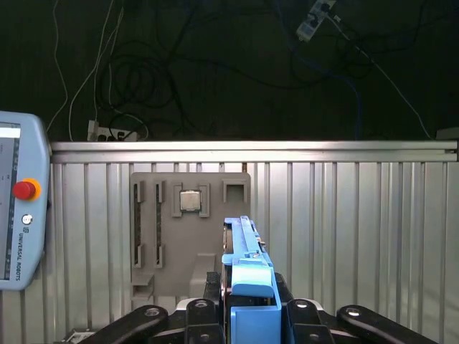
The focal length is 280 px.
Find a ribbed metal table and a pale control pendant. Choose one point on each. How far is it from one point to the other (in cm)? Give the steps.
Ribbed metal table: at (358, 237), depth ~ 50.6 cm
Pale control pendant: at (18, 216), depth ~ 46.4 cm
Offset in the image plane ~ 58.3 cm
Depth offset = 50.6 - 46.4 = 4.2 cm
Distance = sqrt(offset in the image plane**2 + depth offset**2) = sqrt(58.3**2 + 4.2**2) = 58.5 cm
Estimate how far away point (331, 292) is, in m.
0.508
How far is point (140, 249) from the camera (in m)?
0.476
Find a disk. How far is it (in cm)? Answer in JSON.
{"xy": [247, 269], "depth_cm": 12.6}
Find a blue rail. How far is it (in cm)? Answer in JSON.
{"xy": [251, 283], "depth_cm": 11.7}
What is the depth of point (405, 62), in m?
1.339
